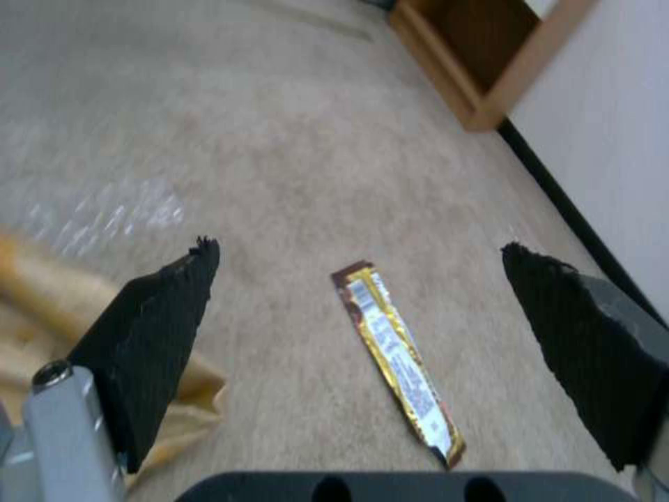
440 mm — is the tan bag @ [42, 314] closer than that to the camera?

Yes

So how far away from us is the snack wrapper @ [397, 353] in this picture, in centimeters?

~40.9 cm

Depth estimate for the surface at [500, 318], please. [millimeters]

~600 mm

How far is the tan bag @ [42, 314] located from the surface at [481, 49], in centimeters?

~132.7 cm

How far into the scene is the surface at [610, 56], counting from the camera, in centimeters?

~103.2 cm

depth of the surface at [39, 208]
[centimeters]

~27.3 cm

